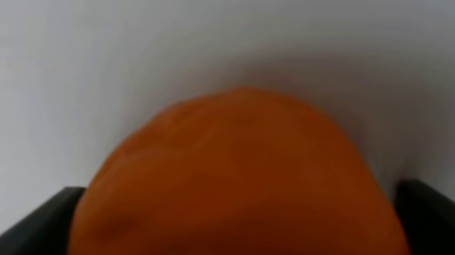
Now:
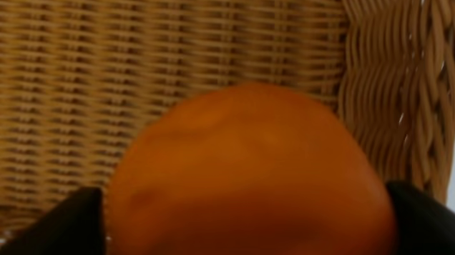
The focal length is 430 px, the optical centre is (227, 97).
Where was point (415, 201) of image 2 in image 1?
on the gripper
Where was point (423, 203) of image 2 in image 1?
on the gripper
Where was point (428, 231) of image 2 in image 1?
on the gripper
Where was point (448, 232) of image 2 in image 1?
on the gripper
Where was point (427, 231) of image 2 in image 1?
on the gripper
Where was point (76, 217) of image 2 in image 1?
on the gripper
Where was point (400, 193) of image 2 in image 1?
on the gripper
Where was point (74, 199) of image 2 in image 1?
on the gripper
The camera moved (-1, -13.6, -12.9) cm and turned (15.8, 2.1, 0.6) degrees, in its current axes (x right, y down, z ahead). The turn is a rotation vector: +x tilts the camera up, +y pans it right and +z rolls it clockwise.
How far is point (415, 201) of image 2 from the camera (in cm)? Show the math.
Match in image 1: it moves with the camera, so can't triangulate
Estimated depth ≈ 10.1 cm
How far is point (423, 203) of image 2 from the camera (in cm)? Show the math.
Match in image 1: it moves with the camera, so can't triangulate
Estimated depth ≈ 10.0 cm
